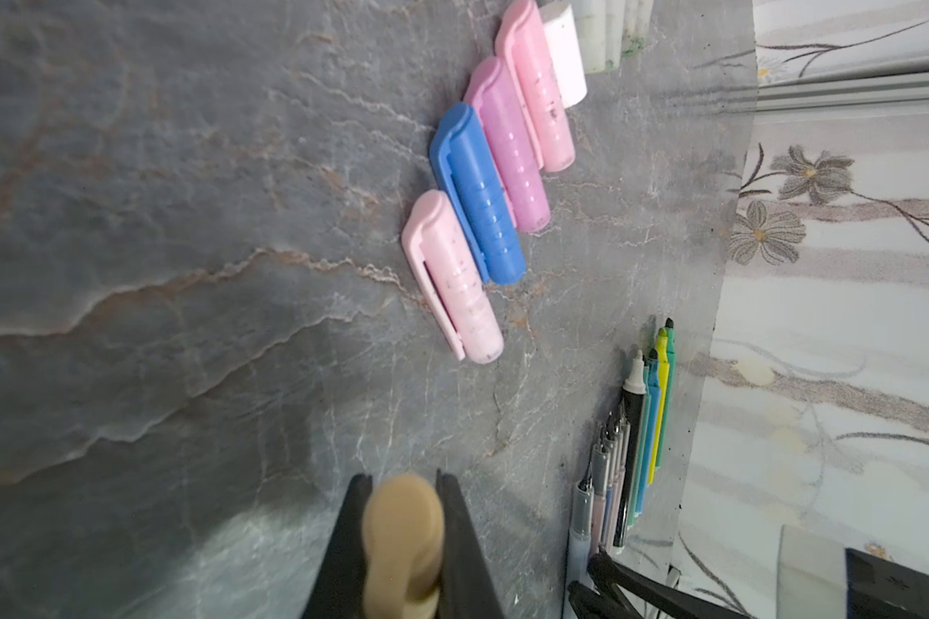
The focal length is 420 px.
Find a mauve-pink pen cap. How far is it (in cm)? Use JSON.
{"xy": [490, 96], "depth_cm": 12.3}
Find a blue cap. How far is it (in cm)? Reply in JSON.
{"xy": [461, 156], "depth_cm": 11.6}
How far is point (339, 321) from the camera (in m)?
0.10
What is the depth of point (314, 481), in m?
0.10
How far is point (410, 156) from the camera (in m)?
0.12
